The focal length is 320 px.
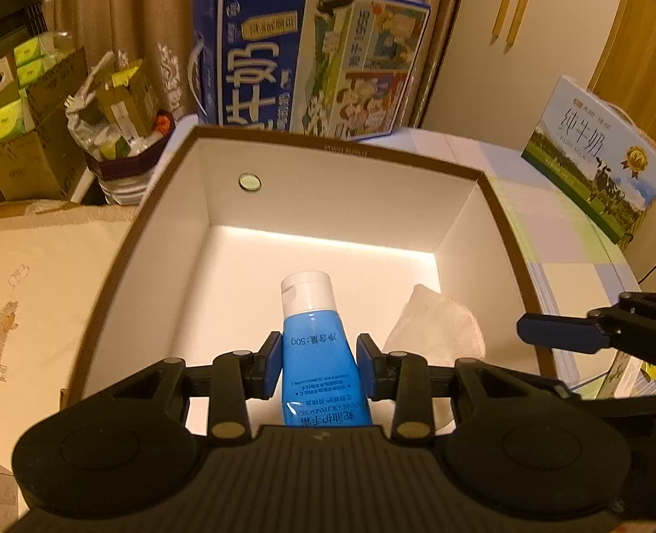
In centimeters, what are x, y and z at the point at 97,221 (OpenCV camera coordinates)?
(-56.7, -11.0, 62.4)

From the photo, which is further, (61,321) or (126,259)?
(61,321)

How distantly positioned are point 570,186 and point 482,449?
0.633m

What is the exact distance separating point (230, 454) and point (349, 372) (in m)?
0.079

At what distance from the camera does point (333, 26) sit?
26.7 cm

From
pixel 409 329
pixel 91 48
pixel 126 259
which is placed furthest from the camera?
pixel 91 48

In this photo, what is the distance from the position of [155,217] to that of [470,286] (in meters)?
0.244

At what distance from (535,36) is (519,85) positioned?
166mm

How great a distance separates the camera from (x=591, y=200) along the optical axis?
43.9 centimetres

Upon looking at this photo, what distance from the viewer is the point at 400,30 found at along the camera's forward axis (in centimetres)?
30.6

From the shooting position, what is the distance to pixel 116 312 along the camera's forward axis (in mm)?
140

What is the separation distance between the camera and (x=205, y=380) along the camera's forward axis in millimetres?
88

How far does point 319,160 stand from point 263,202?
2.76 inches

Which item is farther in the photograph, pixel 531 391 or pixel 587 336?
pixel 587 336

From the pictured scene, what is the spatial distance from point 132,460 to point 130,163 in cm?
89.6

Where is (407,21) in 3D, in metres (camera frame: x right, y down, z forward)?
(0.101, -0.305, 0.298)

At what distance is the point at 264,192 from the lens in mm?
271

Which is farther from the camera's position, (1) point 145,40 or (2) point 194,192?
(1) point 145,40

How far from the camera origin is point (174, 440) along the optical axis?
5.3 centimetres

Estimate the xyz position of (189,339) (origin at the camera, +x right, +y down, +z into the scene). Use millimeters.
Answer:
(-113, 60, 236)

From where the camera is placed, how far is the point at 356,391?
0.118m

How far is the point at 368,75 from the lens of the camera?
347 mm

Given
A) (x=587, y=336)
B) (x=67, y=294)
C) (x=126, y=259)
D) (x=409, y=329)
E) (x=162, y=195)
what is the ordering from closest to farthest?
(x=587, y=336) → (x=126, y=259) → (x=162, y=195) → (x=409, y=329) → (x=67, y=294)
